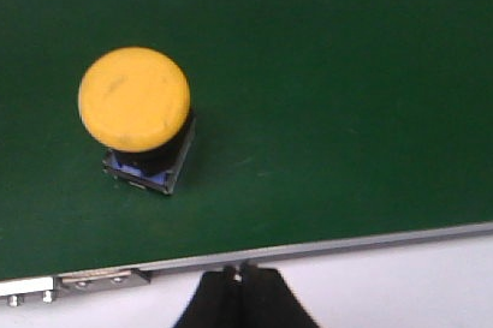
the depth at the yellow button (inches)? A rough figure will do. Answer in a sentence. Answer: The yellow button sits about 9 inches away.
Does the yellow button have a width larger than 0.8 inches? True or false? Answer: True.
